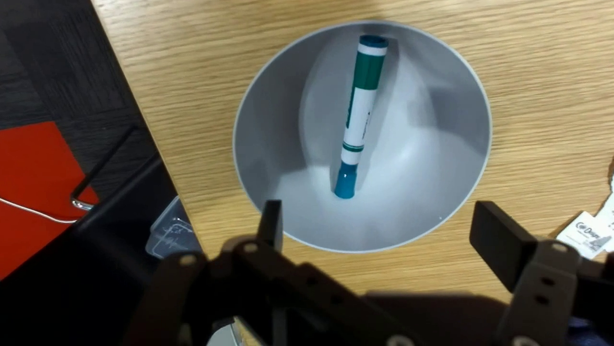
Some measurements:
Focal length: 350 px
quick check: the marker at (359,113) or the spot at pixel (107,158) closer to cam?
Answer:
The marker at (359,113).
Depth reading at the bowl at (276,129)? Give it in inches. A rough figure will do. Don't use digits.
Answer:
Eleven inches.
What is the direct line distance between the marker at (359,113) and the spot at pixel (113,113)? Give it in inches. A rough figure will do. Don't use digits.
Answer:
Forty-one inches.
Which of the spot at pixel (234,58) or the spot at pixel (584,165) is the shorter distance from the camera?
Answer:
The spot at pixel (234,58).
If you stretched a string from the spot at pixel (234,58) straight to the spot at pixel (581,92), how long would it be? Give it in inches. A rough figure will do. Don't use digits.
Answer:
Eleven inches.
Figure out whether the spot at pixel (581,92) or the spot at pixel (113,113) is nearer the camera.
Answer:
The spot at pixel (581,92).
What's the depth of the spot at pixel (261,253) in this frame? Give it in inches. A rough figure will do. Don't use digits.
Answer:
Four inches.
